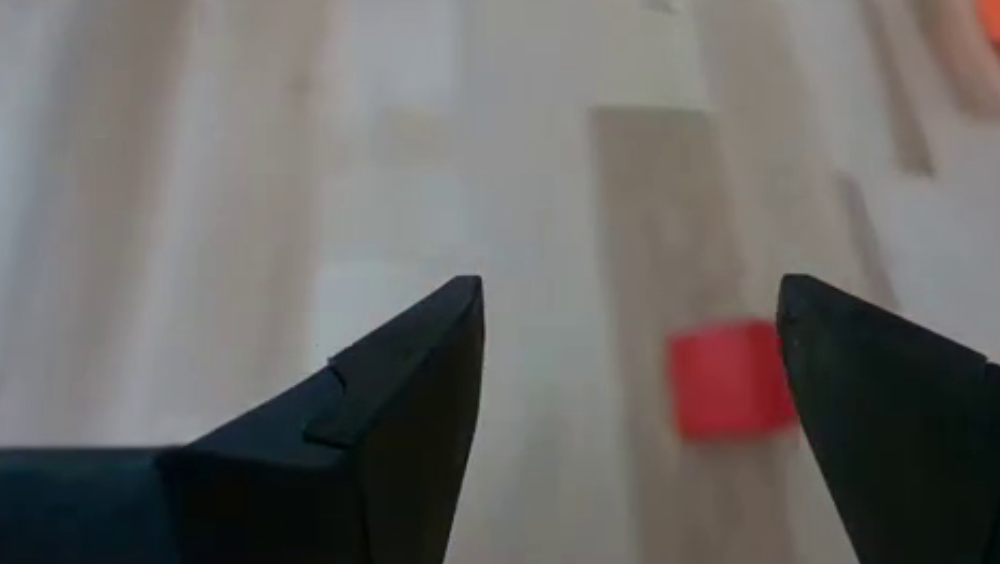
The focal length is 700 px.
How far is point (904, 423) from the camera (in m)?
0.073
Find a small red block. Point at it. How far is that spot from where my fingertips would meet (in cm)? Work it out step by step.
Where the fingertips would meet: at (630, 310), depth ≈ 11.0 cm
Small red block: at (734, 401), depth ≈ 19.3 cm
Forward = object depth − fingertip depth = 19.3 − 11.0 = 8.3 cm
Right of the fingertips ≈ 3.7 cm
Down from the fingertips ≈ 4.0 cm
Straight-line distance = √(forward² + right² + down²) = √(8.3² + 3.7² + 4.0²) = 9.9 cm
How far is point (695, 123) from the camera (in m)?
0.254
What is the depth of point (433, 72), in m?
0.241
